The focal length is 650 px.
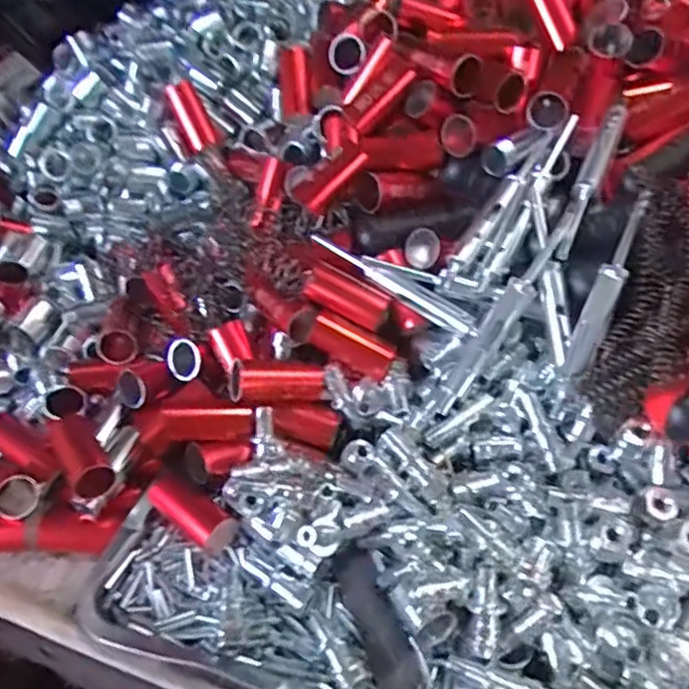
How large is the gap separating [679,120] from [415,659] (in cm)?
42.2

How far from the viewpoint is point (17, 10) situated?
800mm

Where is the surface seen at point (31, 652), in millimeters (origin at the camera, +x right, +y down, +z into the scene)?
(-212, 209, 442)

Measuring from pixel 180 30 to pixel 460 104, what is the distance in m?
0.321

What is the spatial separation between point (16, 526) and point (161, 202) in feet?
0.965

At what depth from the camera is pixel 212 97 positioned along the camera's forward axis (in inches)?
23.62

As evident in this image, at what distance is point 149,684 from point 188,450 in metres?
0.152

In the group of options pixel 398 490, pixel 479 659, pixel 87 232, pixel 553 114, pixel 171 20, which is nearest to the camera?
pixel 479 659

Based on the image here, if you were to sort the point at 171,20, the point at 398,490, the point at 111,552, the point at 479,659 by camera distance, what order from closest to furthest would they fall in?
the point at 479,659
the point at 398,490
the point at 111,552
the point at 171,20

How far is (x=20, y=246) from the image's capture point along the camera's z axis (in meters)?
0.598

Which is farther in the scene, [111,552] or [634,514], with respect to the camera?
[111,552]

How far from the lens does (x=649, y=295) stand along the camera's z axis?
0.410 metres

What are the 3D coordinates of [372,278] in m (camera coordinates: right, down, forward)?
(0.020, -0.047, 0.466)

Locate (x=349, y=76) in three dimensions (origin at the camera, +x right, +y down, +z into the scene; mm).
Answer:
(5, -231, 561)

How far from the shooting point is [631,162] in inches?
18.44

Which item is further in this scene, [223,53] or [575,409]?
[223,53]

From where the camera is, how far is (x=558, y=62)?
0.524 m

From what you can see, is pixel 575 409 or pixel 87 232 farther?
pixel 87 232

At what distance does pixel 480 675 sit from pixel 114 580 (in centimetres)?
24.6

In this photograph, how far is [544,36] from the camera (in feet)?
1.781

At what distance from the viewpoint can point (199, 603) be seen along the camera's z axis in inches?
17.00

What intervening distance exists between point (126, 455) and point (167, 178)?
259 millimetres

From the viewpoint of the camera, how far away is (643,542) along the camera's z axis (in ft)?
1.270
